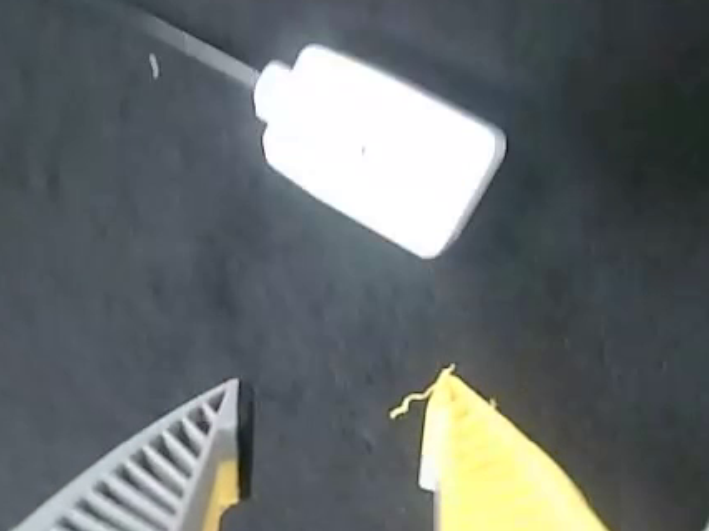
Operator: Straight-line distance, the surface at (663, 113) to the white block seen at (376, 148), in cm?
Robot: My estimate is 6.2 cm.
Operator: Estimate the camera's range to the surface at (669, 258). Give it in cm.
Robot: The depth is 17.7 cm.
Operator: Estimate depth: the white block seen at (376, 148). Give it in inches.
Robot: About 7.1 in from the camera.
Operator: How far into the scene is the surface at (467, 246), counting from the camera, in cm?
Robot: It's 18.8 cm away.
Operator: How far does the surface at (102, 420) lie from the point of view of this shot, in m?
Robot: 0.228 m from the camera.
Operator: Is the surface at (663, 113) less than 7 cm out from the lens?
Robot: No.
